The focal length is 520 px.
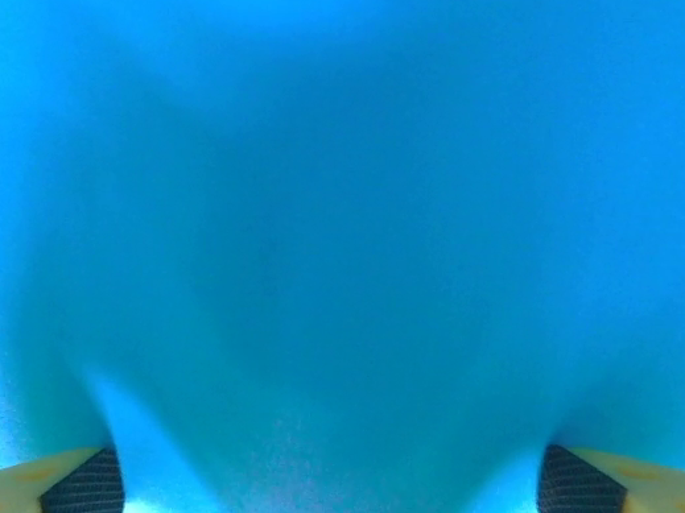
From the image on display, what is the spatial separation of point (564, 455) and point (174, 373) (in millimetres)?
65

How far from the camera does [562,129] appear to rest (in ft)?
0.239

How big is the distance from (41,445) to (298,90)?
2.98 inches

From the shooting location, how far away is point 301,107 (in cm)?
7.1

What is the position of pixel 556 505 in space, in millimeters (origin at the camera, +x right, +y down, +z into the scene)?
(36, 42, 86)

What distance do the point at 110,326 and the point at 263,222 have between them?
1.21 inches

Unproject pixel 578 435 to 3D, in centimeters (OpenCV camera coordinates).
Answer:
(4.1, 3.1, 8.9)

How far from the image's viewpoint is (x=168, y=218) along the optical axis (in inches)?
2.97

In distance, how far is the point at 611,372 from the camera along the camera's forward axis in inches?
3.35

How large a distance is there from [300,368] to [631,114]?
0.200 ft

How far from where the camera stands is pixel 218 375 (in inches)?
3.31

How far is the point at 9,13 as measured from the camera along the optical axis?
0.067 metres

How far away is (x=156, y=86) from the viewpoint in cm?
7.0

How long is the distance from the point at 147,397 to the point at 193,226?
0.032 meters

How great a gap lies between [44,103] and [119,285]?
28 mm

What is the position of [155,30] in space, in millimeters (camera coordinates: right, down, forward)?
(-25, -29, 68)

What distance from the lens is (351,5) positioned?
0.221 feet

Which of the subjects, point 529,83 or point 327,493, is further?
point 327,493

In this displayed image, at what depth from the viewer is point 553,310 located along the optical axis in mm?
81
